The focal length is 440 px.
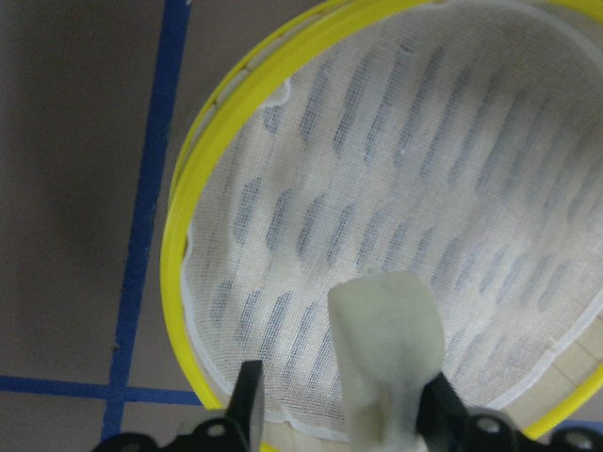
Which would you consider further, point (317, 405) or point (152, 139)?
point (317, 405)

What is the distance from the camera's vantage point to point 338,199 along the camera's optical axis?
195 millimetres

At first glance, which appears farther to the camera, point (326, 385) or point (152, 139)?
point (326, 385)

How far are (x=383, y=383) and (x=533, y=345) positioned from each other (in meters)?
0.146

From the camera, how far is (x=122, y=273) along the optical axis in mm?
212

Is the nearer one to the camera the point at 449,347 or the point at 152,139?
the point at 152,139

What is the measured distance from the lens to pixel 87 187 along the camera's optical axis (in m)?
0.193

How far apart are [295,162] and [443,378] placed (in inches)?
3.94

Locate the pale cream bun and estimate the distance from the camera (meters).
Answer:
[386, 343], 0.143 meters

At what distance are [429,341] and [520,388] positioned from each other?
0.475 ft

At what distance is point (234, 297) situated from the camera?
0.200 metres

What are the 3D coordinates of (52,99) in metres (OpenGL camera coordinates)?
(-0.103, 0.051, -0.177)

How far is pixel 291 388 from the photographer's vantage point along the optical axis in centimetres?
22.7

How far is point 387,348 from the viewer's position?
0.143 meters

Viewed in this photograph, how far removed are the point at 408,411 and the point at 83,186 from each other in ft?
0.529

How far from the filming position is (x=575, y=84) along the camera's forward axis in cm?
18.6

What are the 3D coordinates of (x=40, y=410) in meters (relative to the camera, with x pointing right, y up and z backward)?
(-0.143, -0.100, -0.234)

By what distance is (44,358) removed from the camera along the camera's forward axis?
0.729 feet
